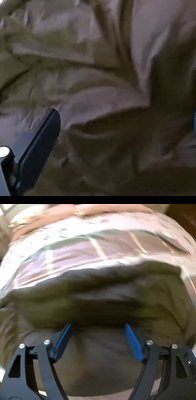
the dark jacket at x=131, y=56 camera distance (metres) ... 0.142
pixel x=195, y=52 camera distance (metres) ... 0.110
pixel x=17, y=10 camera distance (metres) ... 0.190
